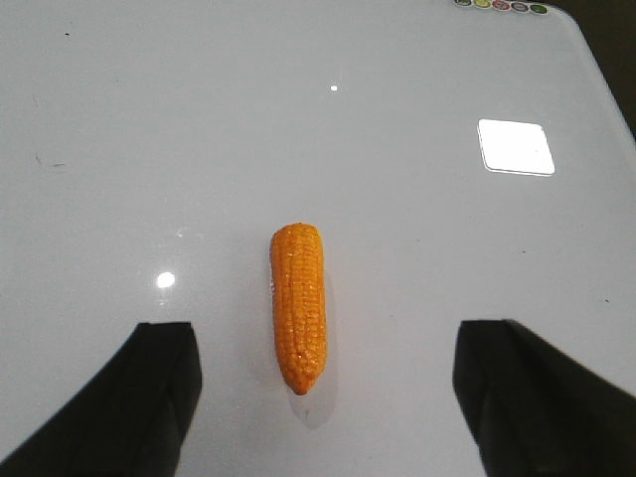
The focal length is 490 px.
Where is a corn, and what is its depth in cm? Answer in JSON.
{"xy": [296, 247], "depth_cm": 38.5}
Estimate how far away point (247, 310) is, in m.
0.40
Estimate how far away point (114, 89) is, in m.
0.55
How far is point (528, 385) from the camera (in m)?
0.09
